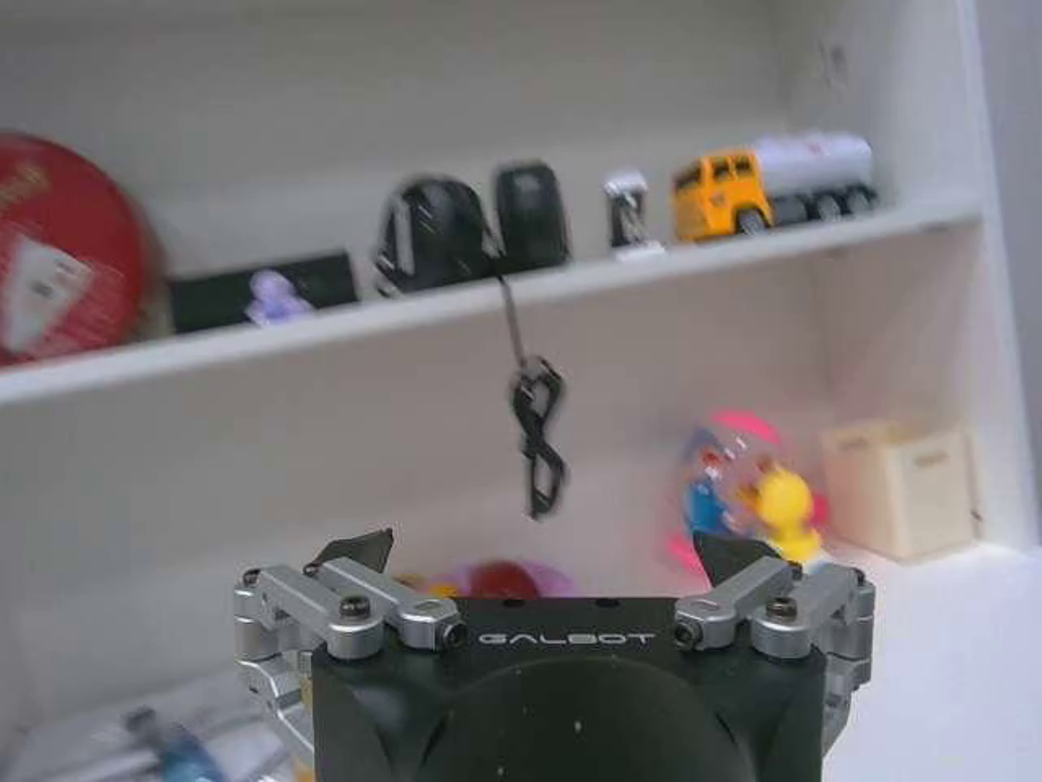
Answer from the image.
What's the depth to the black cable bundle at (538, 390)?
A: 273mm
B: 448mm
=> B
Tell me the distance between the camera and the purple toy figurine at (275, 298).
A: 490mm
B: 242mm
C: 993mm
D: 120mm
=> A
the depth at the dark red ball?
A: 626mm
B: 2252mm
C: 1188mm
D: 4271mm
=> A
